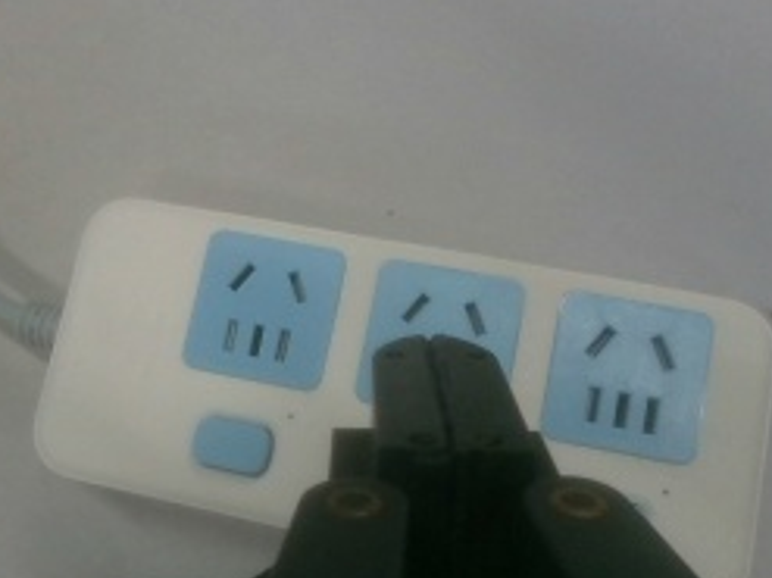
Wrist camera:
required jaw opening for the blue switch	1.1 centimetres
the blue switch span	1.8 centimetres
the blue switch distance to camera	15.3 centimetres
